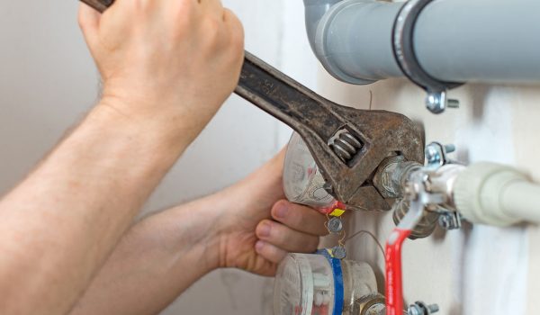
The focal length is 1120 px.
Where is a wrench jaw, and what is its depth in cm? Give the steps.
Position in the image: (370, 156)
Edges: (339, 200), (398, 113)
Apparent span = √((398 − 339)² + (200 − 113)²) = 105 px
Physical span ≈ 8.0 cm
Distance = focal length × physical span / apparent span = 1120 × 8.0 / 105 = 85.3 cm
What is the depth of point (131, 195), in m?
0.77
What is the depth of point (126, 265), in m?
1.08
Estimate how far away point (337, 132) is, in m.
0.87
